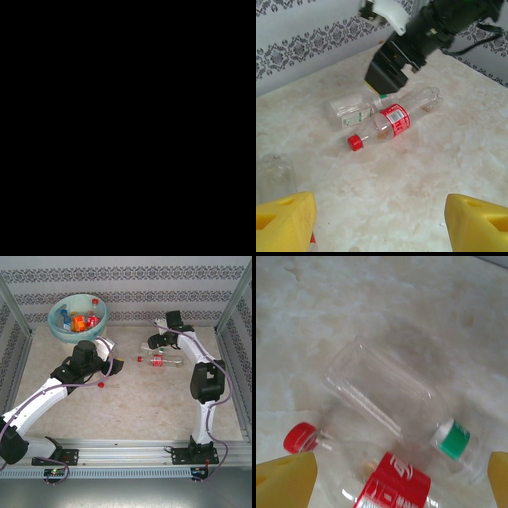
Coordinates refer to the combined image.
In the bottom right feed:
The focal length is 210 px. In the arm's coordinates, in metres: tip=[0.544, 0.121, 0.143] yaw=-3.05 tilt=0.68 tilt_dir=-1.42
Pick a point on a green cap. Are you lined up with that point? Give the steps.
Green cap: pixel (455, 441)
Where the gripper would land, going straight down: (408, 444)
Error right in the image ~ 0.041 m
Error up in the image ~ 0.004 m
Image right, in the arm's axes = (cos(yaw), sin(yaw)) = (cos(-3.05), sin(-3.05)) = (-0.996, -0.091)
Image up, in the arm's axes = (-sin(yaw), cos(yaw)) = (0.091, -0.996)
Move = error right * image right + error up * image up = 0.041 * (-0.996, -0.091) + 0.004 * (0.091, -0.996) = (-0.040, -0.008) m
New position = tip + move = (0.544, 0.121) + (-0.040, -0.008) = (0.504, 0.113) m
Length of the move = sqrt((-0.040)**2 + (-0.008)**2) = 0.041 m
Lined up (within 0.02 m)? 0.041 >= 0.02, so no
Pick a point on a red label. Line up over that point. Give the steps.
Red label: pixel (393, 487)
Where the gripper would land, going straight down: (408, 444)
Error right in the image ~ -0.011 m
Error up in the image ~ -0.029 m
Image right, in the arm's axes = (cos(yaw), sin(yaw)) = (cos(-3.05), sin(-3.05)) = (-0.996, -0.091)
Image up, in the arm's axes = (-sin(yaw), cos(yaw)) = (0.091, -0.996)
Move = error right * image right + error up * image up = -0.011 * (-0.996, -0.091) + (-0.029) * (0.091, -0.996) = (0.008, 0.030) m
New position = tip + move = (0.544, 0.121) + (0.008, 0.030) = (0.552, 0.151) m
Length of the move = sqrt(0.008**2 + 0.030**2) = 0.031 m
Already lined up (within 0.02 m)? 0.031 >= 0.02, so no
